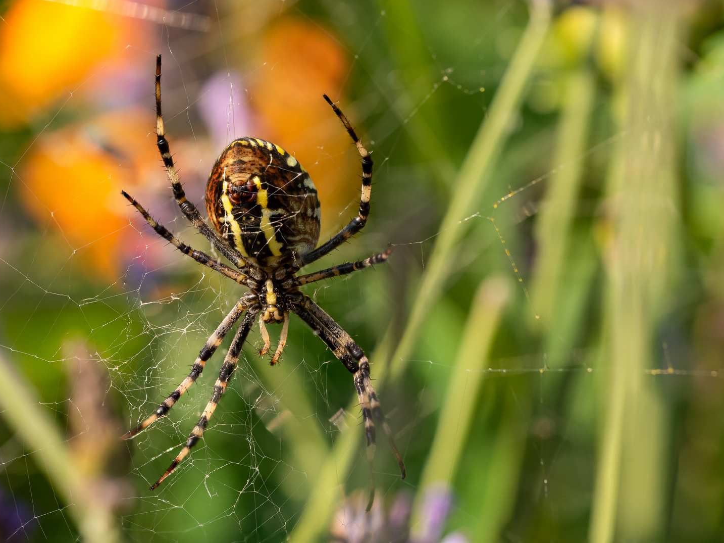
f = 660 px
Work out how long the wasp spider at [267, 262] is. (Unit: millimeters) about 49 mm
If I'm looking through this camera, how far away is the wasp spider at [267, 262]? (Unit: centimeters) about 6.9 cm
